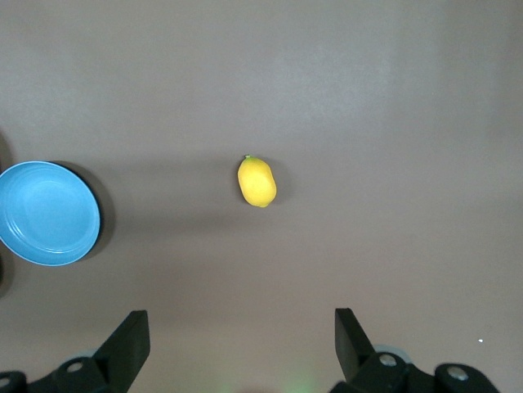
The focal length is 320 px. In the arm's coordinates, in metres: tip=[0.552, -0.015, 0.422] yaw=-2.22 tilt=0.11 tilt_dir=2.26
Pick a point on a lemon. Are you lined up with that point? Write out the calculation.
Lemon: pixel (257, 182)
Going straight down, the gripper lands at: (259, 184)
Gap right in the picture ≈ -0.004 m
Gap up in the picture ≈ 0.004 m
Picture right, in the arm's axes = (cos(yaw), sin(yaw)) = (cos(-2.22), sin(-2.22)) = (-0.605, -0.797)
Picture up, in the arm's axes = (-sin(yaw), cos(yaw)) = (0.797, -0.605)
Move = gap right * picture right + gap up * picture up = -0.004 * (-0.605, -0.797) + 0.004 * (0.797, -0.605) = (0.006, 0.001) m
New position = tip + move = (0.552, -0.015) + (0.006, 0.001) = (0.558, -0.014) m
Length of the move = sqrt(0.006^2 + 0.001^2) = 0.006 m
Lined up (within 0.02 m)? 0.006 < 0.02, so yes
